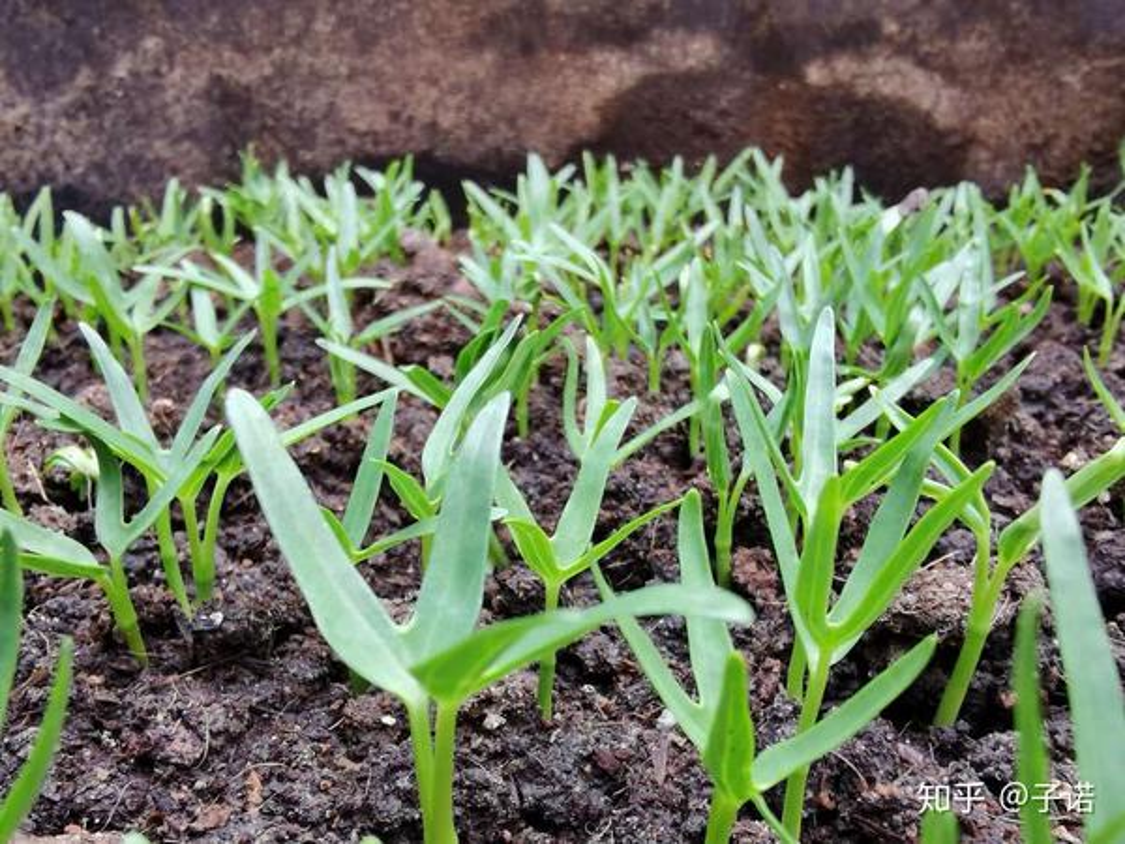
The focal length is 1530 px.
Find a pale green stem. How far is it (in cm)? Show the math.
Location: (974, 634)
Edges: (947, 724), (987, 541)
Apparent size = √((987 − 947)² + (724 − 541)²) = 187 px
True size ≈ 2.9 cm
Distance from the camera = focal length × true size / apparent size = 1530 × 2.9 / 187 = 23.7 cm
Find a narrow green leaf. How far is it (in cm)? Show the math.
Location: (557, 633)
Edges: (415, 674), (734, 595)
Apparent size = √((734 − 415)² + (674 − 595)²) = 329 px
True size ≈ 3.6 cm
Distance from the camera = focal length × true size / apparent size = 1530 × 3.6 / 329 = 16.7 cm
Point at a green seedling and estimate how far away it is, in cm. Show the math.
Location: (825, 526)
Edges: (795, 833), (829, 316)
Apparent size = √((829 − 795)² + (833 − 316)²) = 518 px
True size ≈ 7.1 cm
Distance from the camera = focal length × true size / apparent size = 1530 × 7.1 / 518 = 21.0 cm
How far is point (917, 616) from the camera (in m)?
0.26
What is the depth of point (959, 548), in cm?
28.9
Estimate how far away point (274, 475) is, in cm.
18.8
